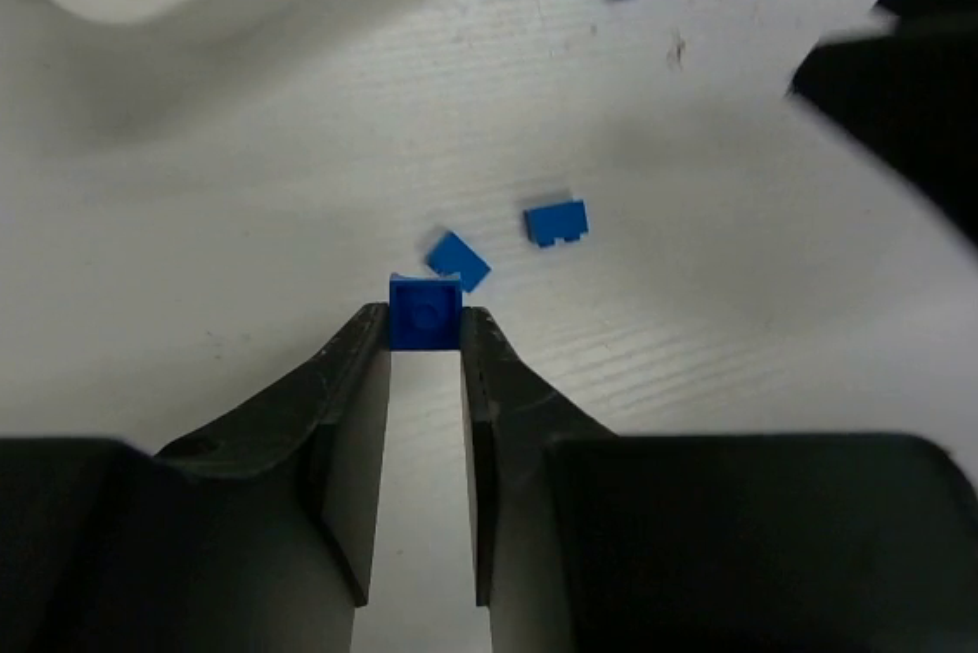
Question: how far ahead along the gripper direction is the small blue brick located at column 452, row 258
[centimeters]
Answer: 3.4 centimeters along the approach axis.

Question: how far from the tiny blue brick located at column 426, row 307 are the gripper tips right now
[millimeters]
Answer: The tiny blue brick located at column 426, row 307 is 5 millimeters away.

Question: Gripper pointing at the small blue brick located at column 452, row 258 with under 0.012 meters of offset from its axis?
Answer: no

